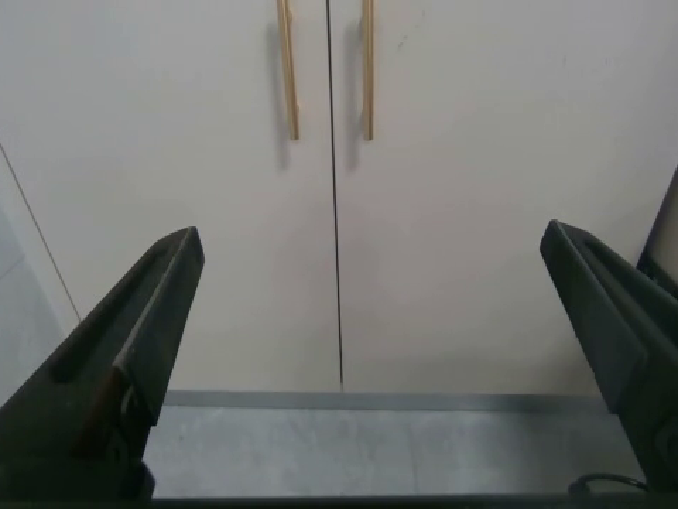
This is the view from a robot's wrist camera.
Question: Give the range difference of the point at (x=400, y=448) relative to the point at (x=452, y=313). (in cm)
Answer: roughly 16 cm

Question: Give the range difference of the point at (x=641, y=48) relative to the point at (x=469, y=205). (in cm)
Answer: roughly -11 cm

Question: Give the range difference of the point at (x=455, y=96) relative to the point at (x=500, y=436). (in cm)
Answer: roughly -35 cm

